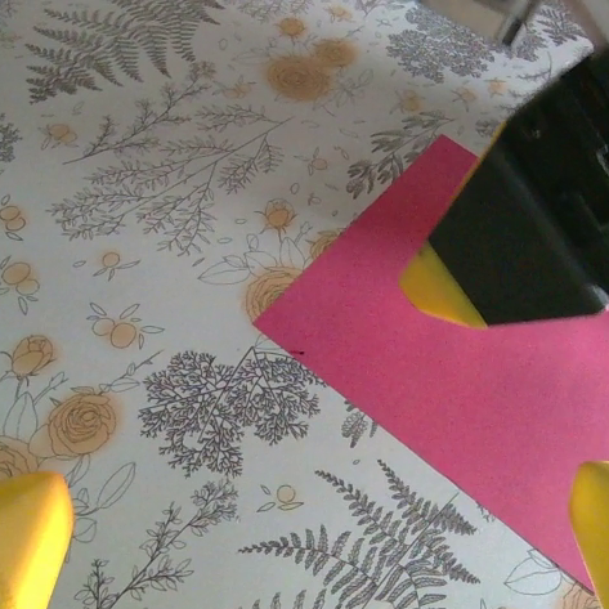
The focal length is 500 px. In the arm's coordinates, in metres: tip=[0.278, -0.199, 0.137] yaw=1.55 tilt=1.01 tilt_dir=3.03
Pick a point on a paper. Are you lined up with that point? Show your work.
Paper: pixel (506, 406)
Spot straight below the gripper: (274, 556)
Error right in the picture ≈ 0.111 m
Error up in the picture ≈ 0.066 m
Picture right, in the arm's axes = (cos(yaw), sin(yaw)) = (cos(1.55), sin(1.55)) = (0.021, 1.000)
Picture up, in the arm's axes = (-sin(yaw), cos(yaw)) = (-1.000, 0.021)
Move = error right × picture right + error up × picture up = 0.111 × (0.021, 1.000) + 0.066 × (-1.000, 0.021) = (-0.064, 0.112) m
Goal = tip + move = (0.278, -0.199) + (-0.064, 0.112) = (0.214, -0.087) m
Length of the move = √((-0.064)² + 0.112²) = 0.129 m
Lined up (within 0.02 m)? 0.129 ≥ 0.02, so no
